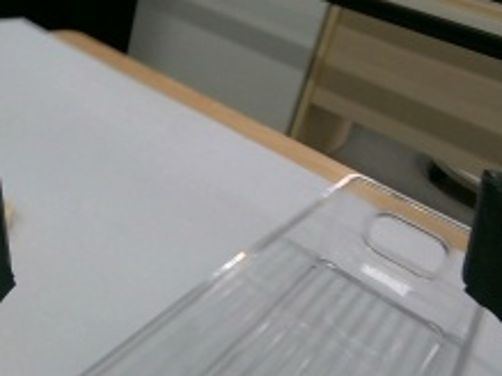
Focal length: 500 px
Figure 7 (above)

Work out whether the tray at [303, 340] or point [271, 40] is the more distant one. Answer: Point [271, 40].
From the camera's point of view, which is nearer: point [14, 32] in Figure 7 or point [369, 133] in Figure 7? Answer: Point [14, 32] in Figure 7.
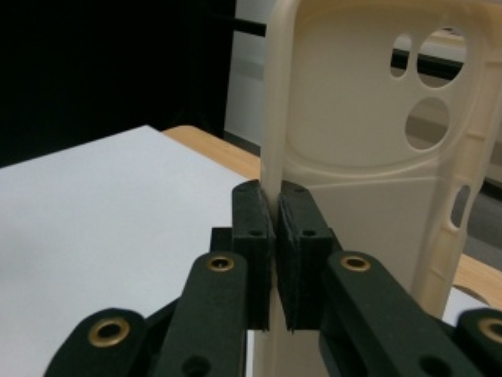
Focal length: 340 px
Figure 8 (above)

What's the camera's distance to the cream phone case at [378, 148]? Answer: 14.6 centimetres.
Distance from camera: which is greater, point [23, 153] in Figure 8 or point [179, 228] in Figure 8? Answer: Point [23, 153] in Figure 8.
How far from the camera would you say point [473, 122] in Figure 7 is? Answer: 139.2 centimetres.
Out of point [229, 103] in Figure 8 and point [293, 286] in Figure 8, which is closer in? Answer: Point [293, 286] in Figure 8.
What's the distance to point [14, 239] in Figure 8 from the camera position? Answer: 35.6 centimetres.
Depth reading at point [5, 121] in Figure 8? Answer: 107.8 centimetres.
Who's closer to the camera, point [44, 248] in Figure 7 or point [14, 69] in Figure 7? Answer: Point [44, 248] in Figure 7.
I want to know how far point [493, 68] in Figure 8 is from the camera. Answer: 12.8 centimetres.
